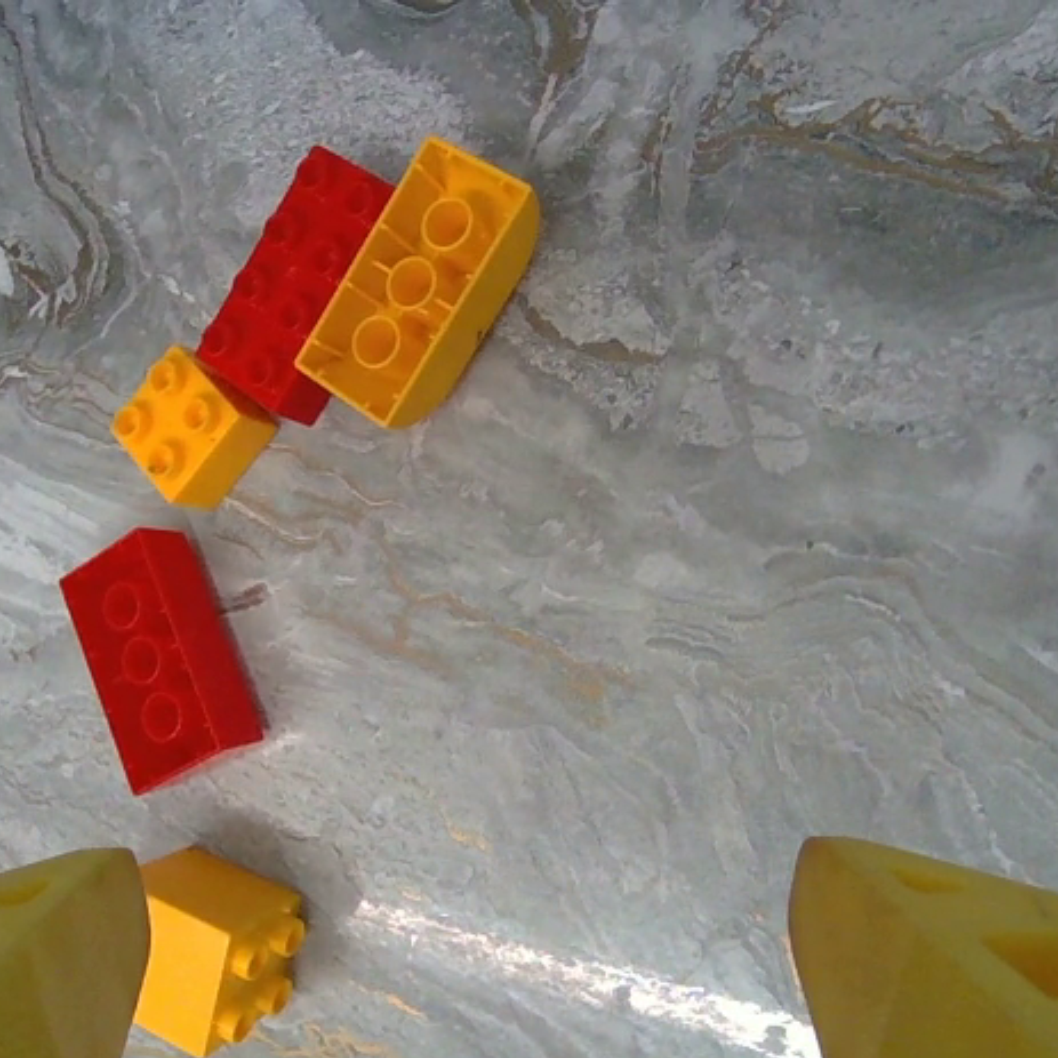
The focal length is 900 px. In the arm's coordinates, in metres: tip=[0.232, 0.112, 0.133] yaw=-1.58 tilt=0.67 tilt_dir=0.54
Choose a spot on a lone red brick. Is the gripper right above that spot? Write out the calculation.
Lone red brick: pixel (161, 659)
Where the gripper would land: (669, 758)
Offset right in the image ≈ -0.126 m
Offset up in the image ≈ 0.025 m
Image right, in the arm's axes = (cos(yaw), sin(yaw)) = (cos(-1.58), sin(-1.58)) = (-0.009, -1.000)
Image up, in the arm's axes = (-sin(yaw), cos(yaw)) = (1.000, -0.009)
Move = offset right × image right + offset up × image up = -0.126 × (-0.009, -1.000) + 0.025 × (1.000, -0.009) = (0.026, 0.126) m
Goal = tip + move = (0.232, 0.112) + (0.026, 0.126) = (0.258, 0.238) m
Length of the move = √(0.026² + 0.126²) = 0.129 m
Lined up (within 0.02 m)? 0.129 ≥ 0.02, so no
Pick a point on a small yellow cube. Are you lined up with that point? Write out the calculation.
Small yellow cube: pixel (218, 949)
Where the gripper would land: (669, 758)
Offset right in the image ≈ -0.102 m
Offset up in the image ≈ -0.043 m
Image right, in the arm's axes = (cos(yaw), sin(yaw)) = (cos(-1.58), sin(-1.58)) = (-0.009, -1.000)
Image up, in the arm's axes = (-sin(yaw), cos(yaw)) = (1.000, -0.009)
Move = offset right × image right + offset up × image up = -0.102 × (-0.009, -1.000) + (-0.043) × (1.000, -0.009) = (-0.042, 0.102) m
Goal = tip + move = (0.232, 0.112) + (-0.042, 0.102) = (0.190, 0.214) m
Length of the move = √((-0.042)² + 0.102²) = 0.110 m
Lined up (within 0.02 m)? 0.110 ≥ 0.02, so no
